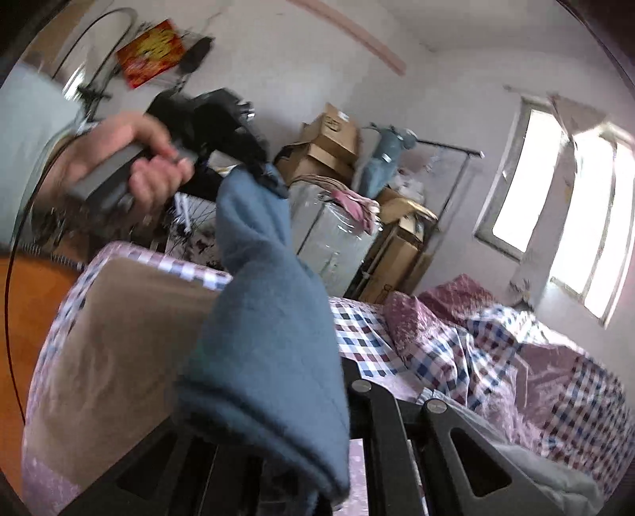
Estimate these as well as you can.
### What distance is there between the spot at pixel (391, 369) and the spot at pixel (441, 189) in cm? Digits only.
127.9

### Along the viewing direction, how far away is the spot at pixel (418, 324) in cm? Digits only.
61.0

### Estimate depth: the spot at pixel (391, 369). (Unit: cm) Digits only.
51.1

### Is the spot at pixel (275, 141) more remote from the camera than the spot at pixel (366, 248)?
Yes.

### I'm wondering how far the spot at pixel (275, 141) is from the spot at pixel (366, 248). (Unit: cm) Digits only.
98.2

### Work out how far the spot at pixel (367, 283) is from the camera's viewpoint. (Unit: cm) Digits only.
131.3

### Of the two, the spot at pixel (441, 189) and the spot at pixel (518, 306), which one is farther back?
spot at pixel (441, 189)

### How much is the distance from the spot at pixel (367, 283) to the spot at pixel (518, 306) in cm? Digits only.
81.3

